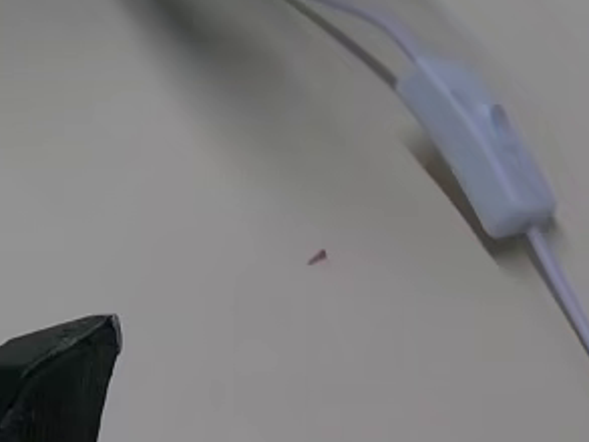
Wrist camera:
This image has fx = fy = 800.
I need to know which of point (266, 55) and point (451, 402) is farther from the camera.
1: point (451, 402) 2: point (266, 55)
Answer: 2: point (266, 55)
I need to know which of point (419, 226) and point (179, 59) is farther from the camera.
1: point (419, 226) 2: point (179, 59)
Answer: 2: point (179, 59)
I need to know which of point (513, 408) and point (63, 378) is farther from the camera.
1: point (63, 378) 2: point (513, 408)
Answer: 2: point (513, 408)
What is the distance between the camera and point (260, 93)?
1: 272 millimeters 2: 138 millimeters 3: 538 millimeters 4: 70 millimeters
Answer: 1: 272 millimeters
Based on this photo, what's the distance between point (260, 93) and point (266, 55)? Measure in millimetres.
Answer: 21 millimeters
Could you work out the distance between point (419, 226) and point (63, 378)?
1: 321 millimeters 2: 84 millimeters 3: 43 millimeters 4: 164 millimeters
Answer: 4: 164 millimeters
